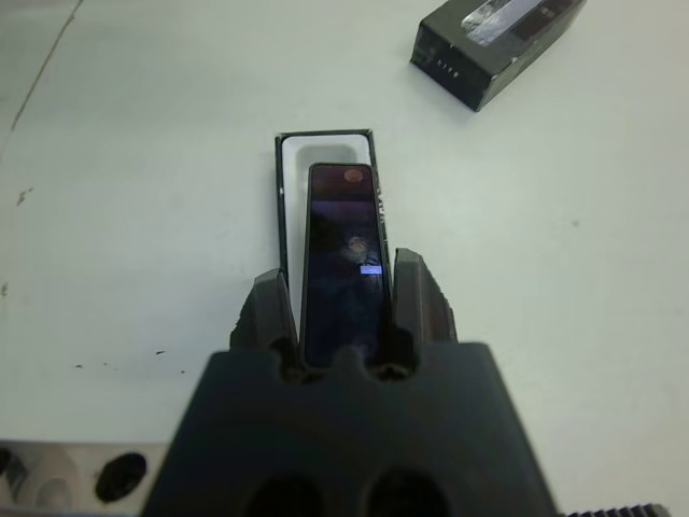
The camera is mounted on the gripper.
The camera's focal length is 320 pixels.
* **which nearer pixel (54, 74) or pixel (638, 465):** Pixel (638, 465).
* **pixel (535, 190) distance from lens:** 184 millimetres.
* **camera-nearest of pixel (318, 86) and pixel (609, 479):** Pixel (609, 479).
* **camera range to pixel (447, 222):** 175 millimetres.
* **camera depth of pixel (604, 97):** 206 millimetres.
